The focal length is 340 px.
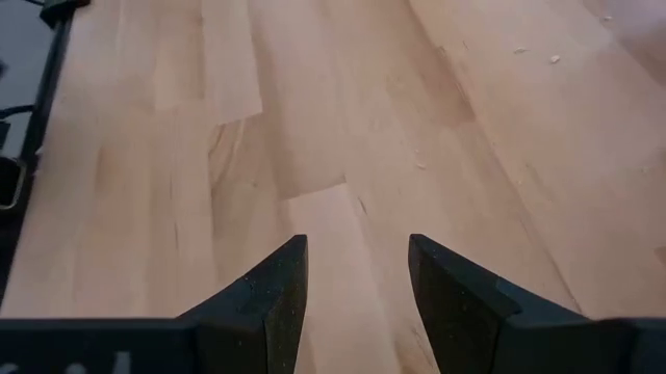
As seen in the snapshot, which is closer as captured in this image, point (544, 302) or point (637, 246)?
point (544, 302)

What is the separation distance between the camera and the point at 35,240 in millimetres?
240

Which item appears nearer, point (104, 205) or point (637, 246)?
point (637, 246)

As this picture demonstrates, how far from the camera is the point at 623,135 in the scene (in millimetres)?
198

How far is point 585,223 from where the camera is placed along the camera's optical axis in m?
0.179

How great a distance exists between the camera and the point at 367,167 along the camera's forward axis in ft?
0.720

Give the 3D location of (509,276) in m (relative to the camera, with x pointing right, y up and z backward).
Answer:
(0.093, -0.046, -0.174)

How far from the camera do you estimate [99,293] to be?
212 mm

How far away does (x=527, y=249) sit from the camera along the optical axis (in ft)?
0.587

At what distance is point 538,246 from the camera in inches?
7.02

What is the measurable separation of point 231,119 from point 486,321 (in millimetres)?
236

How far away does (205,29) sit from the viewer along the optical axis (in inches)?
12.62

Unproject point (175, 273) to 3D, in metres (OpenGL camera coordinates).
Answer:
(-0.096, -0.053, -0.209)

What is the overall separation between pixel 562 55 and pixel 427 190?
14.1 cm

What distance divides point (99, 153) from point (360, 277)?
0.232 metres

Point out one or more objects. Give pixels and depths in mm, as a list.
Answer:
- bare wooden tabletop (333,135): 236 mm

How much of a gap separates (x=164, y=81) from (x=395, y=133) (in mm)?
210

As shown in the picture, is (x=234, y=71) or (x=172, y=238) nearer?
(x=172, y=238)
